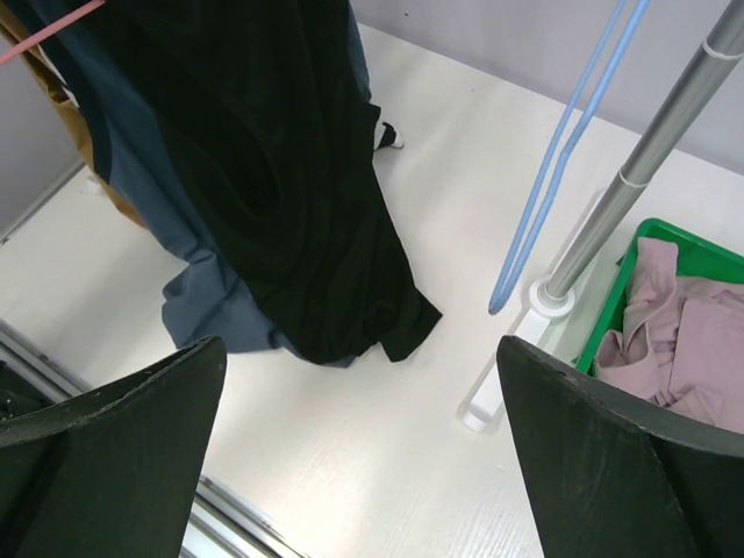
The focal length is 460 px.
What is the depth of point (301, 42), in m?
0.409
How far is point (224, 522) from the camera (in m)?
0.484
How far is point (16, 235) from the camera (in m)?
0.641
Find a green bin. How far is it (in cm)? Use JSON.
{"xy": [701, 258], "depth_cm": 54.2}
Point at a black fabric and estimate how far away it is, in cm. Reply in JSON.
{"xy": [247, 81], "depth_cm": 40.5}
